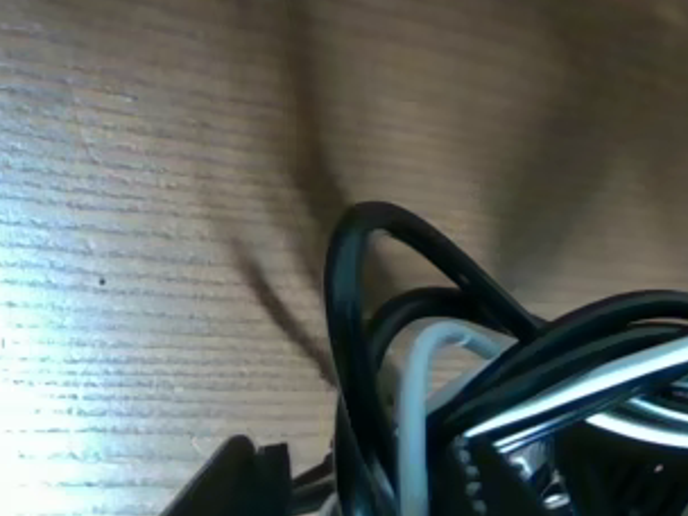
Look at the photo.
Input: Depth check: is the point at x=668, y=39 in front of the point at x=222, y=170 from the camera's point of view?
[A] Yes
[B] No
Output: B
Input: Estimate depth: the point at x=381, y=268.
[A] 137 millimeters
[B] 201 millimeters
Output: B
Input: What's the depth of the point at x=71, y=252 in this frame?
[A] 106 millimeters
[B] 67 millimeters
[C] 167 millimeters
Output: C
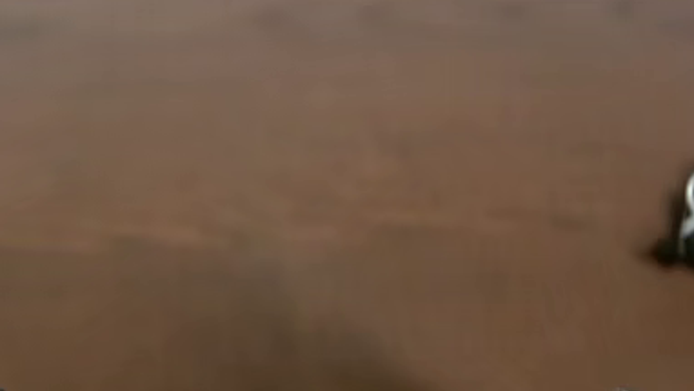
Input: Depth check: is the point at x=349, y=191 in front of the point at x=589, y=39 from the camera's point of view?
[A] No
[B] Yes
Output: B
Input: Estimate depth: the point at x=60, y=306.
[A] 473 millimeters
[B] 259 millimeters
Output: B
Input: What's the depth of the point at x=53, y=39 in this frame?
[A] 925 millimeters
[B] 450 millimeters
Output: B
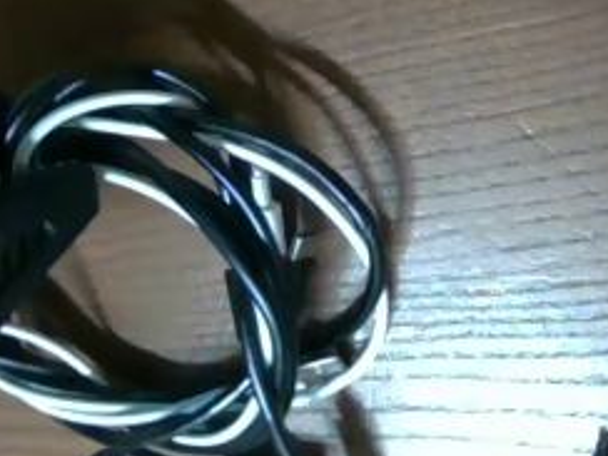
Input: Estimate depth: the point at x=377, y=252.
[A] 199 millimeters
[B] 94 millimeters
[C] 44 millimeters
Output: A
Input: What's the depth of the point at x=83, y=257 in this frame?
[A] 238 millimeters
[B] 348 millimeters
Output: A
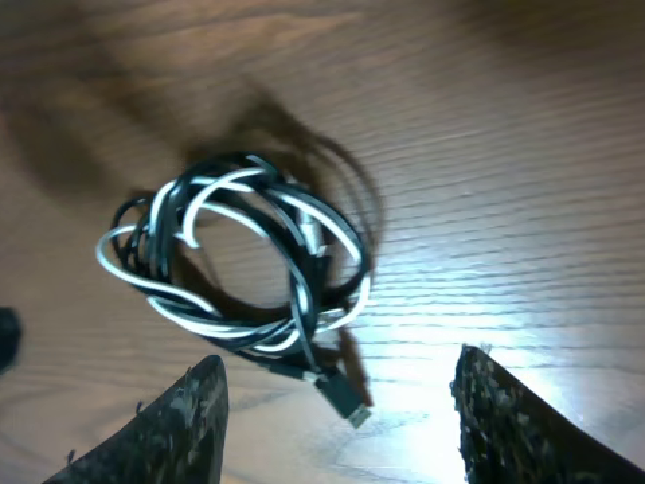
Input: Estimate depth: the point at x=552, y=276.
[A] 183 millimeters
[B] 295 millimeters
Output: A
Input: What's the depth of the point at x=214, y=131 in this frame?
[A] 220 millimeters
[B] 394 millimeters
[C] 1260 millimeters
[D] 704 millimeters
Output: A
